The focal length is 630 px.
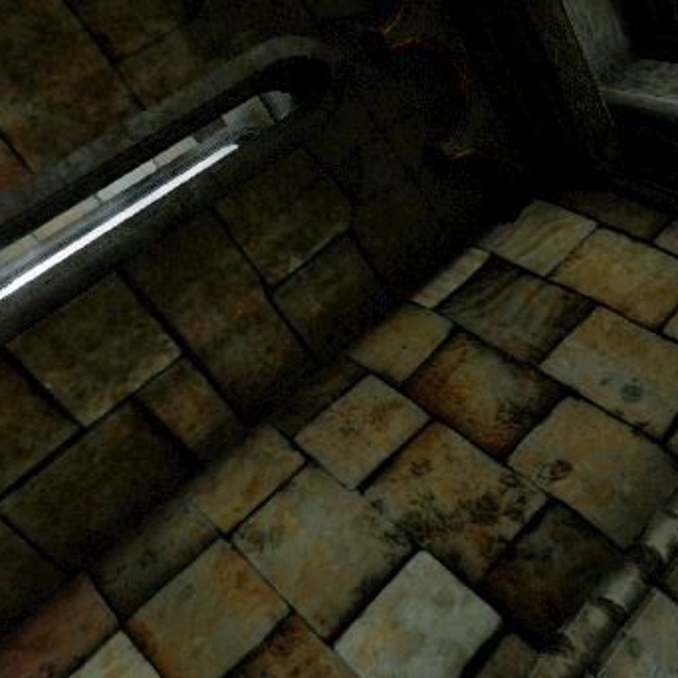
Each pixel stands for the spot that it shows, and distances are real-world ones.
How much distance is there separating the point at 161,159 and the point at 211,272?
372 cm

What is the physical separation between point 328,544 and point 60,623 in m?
0.99

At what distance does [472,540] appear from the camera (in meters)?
2.13

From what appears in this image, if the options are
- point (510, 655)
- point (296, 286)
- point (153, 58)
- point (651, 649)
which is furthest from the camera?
point (296, 286)

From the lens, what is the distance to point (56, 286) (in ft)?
7.88

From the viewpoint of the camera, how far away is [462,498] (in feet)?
7.34

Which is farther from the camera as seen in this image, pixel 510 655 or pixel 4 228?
pixel 4 228

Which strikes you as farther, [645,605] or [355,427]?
[355,427]

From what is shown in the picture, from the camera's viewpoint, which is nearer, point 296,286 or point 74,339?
point 74,339

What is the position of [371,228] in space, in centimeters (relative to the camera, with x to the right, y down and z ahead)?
(17, -49, 292)

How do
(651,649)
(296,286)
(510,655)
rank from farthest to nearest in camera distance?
(296,286)
(510,655)
(651,649)

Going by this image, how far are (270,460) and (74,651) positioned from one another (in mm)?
915

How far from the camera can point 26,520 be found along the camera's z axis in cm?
243

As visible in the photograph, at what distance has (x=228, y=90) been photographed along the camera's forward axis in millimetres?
2618

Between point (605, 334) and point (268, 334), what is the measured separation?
142 cm

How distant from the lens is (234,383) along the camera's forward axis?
2.71m

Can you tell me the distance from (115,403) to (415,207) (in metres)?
1.55

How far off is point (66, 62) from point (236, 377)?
4.11ft

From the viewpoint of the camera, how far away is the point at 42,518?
2453 millimetres

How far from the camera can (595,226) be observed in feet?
9.70

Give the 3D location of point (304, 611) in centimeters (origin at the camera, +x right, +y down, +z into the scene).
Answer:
(-11, 93, 213)

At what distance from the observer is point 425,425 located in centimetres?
249

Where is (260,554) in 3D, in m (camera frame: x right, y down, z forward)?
(-0.27, 0.79, 2.32)
